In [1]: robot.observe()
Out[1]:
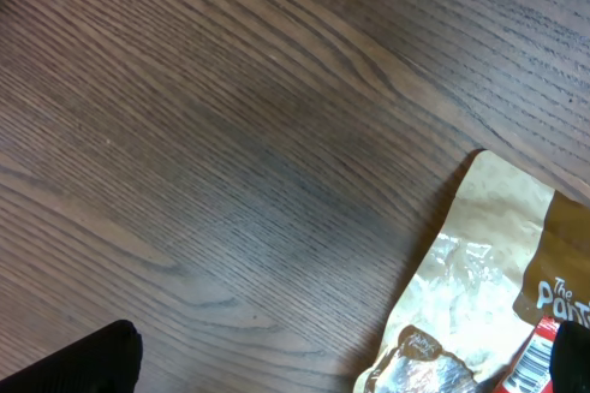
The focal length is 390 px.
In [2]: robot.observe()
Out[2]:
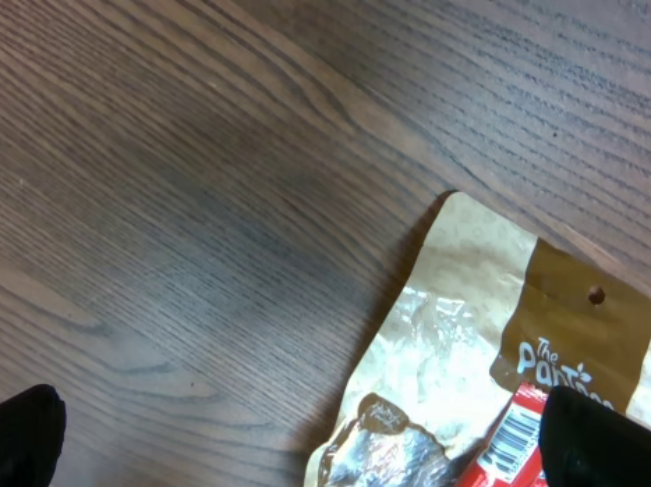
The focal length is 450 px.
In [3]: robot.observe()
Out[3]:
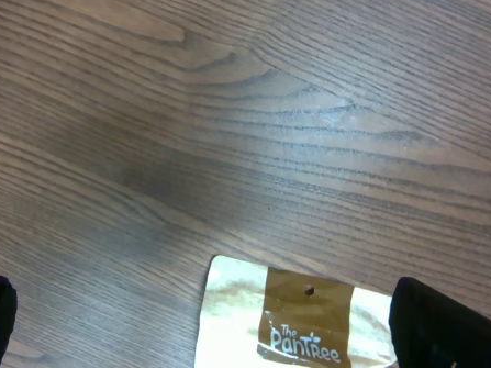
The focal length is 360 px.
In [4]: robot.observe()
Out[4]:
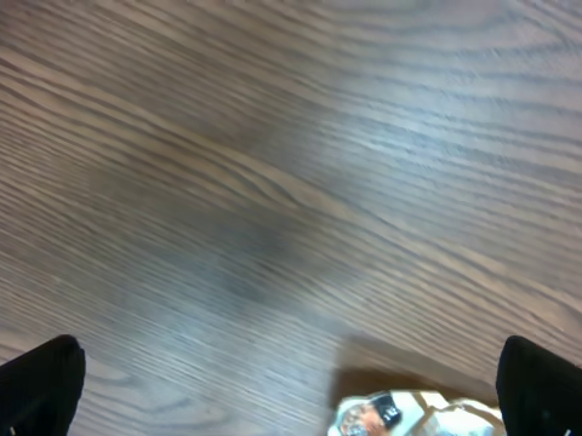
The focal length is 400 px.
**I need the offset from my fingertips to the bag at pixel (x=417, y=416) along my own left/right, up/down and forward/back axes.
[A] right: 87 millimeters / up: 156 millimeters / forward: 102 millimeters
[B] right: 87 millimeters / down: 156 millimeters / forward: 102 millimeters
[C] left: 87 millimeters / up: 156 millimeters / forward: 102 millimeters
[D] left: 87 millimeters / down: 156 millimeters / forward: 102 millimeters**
B

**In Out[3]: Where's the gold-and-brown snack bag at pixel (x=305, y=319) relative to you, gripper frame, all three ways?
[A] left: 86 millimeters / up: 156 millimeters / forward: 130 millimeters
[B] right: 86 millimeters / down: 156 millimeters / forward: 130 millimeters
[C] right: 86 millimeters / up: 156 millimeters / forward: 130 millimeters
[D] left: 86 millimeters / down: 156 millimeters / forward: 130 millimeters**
B

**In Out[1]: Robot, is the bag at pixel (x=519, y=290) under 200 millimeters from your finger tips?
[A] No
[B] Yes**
B

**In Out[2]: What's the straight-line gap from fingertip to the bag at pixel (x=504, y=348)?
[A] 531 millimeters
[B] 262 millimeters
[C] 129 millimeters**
C

